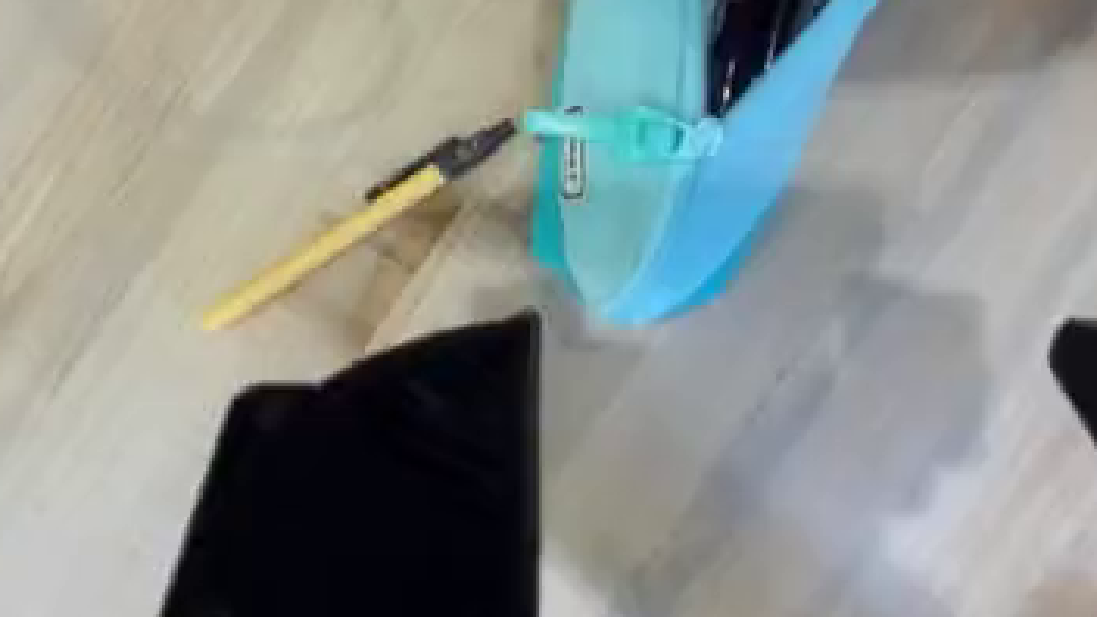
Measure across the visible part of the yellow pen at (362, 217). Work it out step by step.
True size ≈ 14.4 cm
Opposite edges: (203, 321), (508, 122)
Size in the image = √((508 − 203)² + (321 − 122)²) = 364 px
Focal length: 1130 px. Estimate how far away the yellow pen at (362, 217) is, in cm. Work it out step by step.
Distance from the camera = focal length × true size ÷ size in the image = 1130 × 14.4 ÷ 364 = 44.7 cm
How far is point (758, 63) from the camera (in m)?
0.40
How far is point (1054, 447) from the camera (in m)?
0.43
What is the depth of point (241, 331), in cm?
45.1
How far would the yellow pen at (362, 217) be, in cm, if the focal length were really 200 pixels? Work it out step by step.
Distance from the camera = focal length × true size ÷ size in the image = 200 × 14.4 ÷ 364 = 7.9 cm
